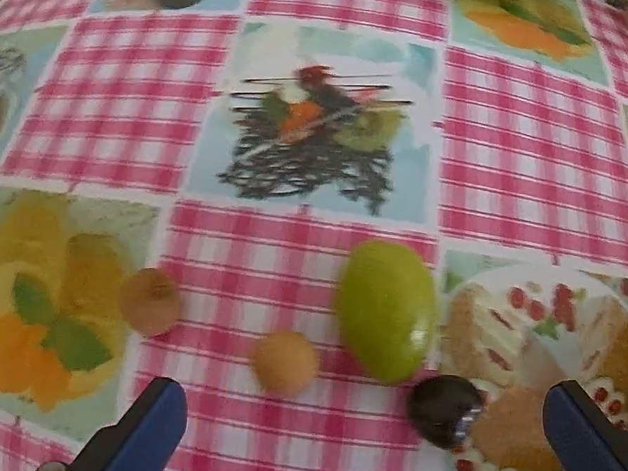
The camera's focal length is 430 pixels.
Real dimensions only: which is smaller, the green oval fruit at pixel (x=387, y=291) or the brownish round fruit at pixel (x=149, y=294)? The brownish round fruit
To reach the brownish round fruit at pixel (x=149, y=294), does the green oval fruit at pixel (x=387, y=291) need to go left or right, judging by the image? Left
